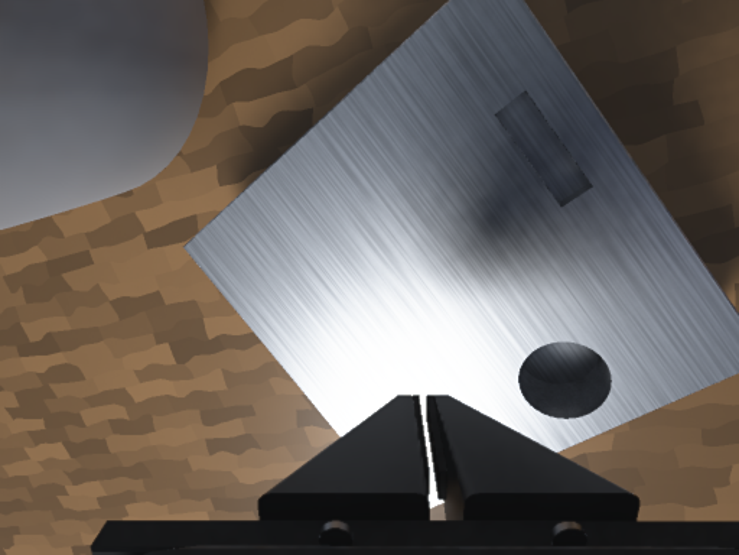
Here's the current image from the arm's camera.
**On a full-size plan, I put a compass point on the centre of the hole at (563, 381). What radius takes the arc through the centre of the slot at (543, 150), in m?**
roughly 0.068 metres

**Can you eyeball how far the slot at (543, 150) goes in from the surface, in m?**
roughly 0.007 metres

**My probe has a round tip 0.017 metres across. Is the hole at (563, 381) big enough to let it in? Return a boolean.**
true

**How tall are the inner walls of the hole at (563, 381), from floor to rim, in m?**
roughly 0.020 metres

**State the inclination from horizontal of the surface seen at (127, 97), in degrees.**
roughly 89 degrees

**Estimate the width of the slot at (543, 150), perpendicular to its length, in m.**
roughly 0.009 metres

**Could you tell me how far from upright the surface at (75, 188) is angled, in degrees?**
roughly 2 degrees

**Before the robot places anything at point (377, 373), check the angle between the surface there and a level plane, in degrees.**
roughly 0 degrees

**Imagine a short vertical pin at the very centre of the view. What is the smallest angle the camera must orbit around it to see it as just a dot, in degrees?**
roughly 24 degrees

